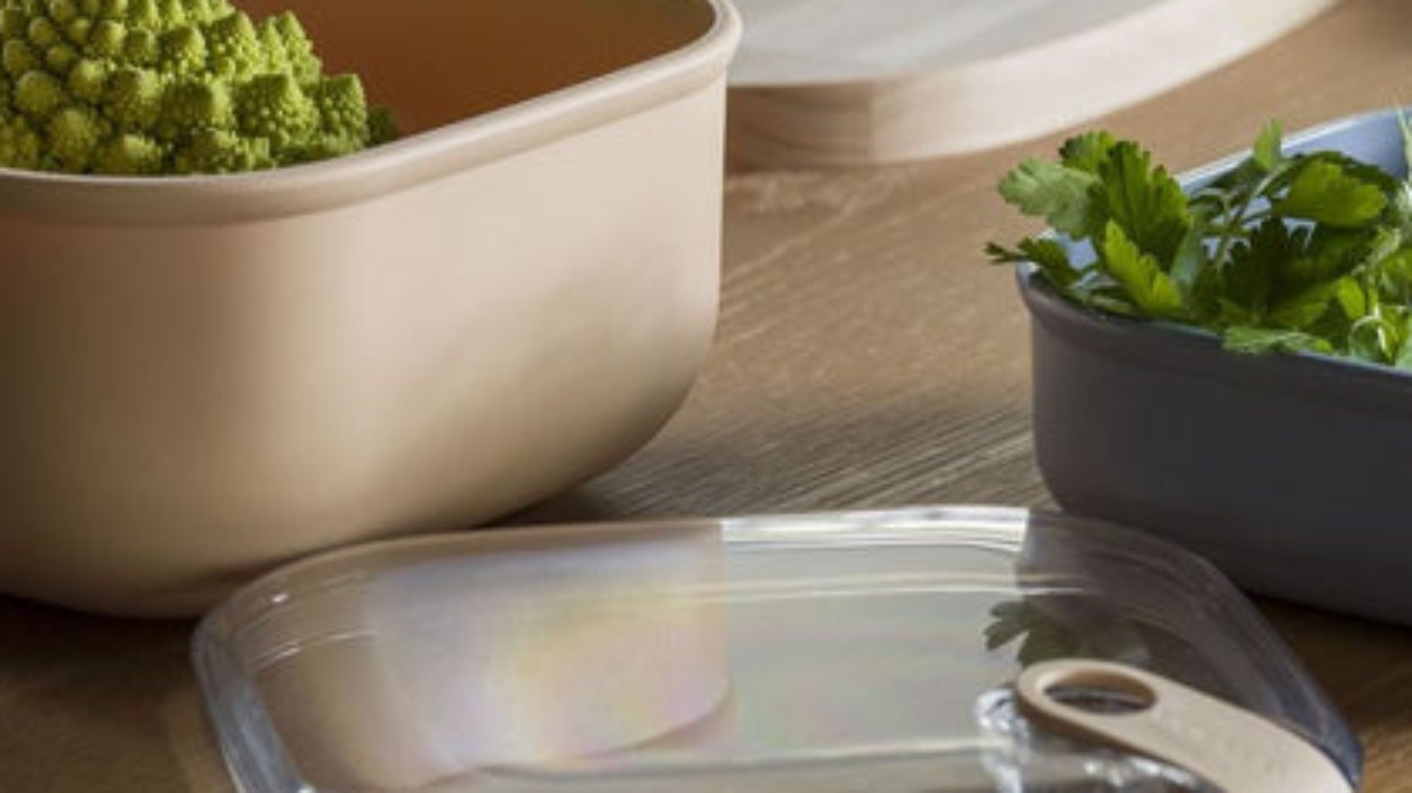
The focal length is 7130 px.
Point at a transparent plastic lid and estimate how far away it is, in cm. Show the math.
Position in the image: (761, 724)
Edges: (213, 724), (1349, 734)
Apparent span = sqrt((1349 - 213)^2 + (734 - 724)^2) = 1136 px
Physical span: about 18.9 cm
Distance = focal length * physical span / apparent span = 7130 * 18.9 / 1136 = 118.6 cm
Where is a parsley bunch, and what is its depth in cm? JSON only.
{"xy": [1302, 253], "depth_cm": 126.3}
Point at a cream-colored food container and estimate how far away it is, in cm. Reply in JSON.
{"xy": [132, 283], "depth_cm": 121.1}
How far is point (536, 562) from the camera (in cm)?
124.3
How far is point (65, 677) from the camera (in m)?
1.256
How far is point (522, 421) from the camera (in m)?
1.272
